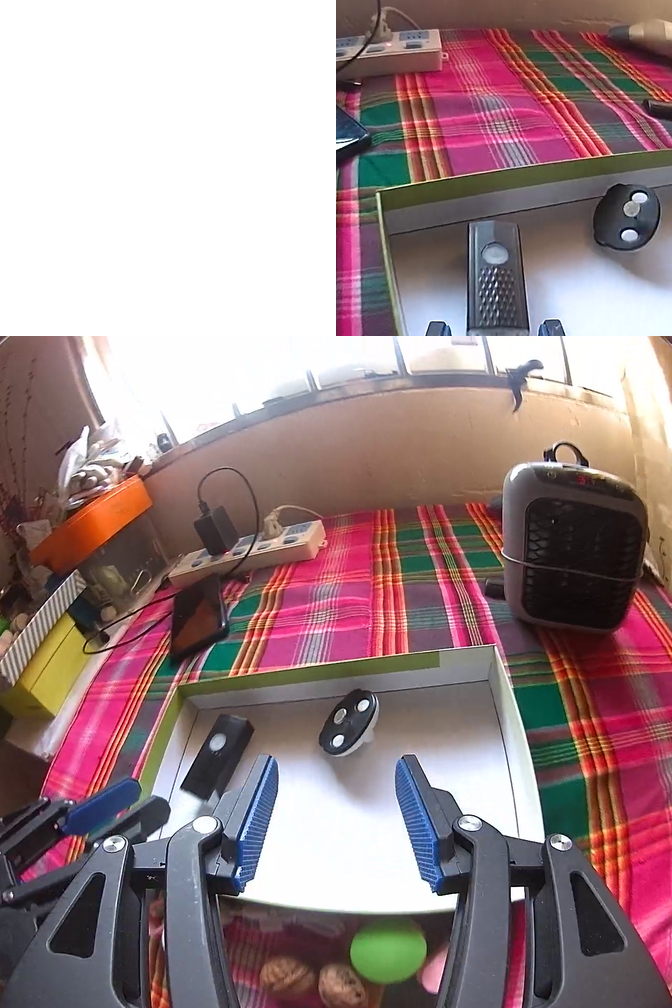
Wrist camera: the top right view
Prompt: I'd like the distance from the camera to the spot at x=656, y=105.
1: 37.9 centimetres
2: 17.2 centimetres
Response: 1

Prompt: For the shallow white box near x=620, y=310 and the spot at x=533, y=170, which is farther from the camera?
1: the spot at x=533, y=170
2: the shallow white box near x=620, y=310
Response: 1

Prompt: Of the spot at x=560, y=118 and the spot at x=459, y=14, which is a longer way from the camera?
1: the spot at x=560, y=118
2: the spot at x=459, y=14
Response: 2

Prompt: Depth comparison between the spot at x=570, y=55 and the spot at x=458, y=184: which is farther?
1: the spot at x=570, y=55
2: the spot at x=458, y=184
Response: 1

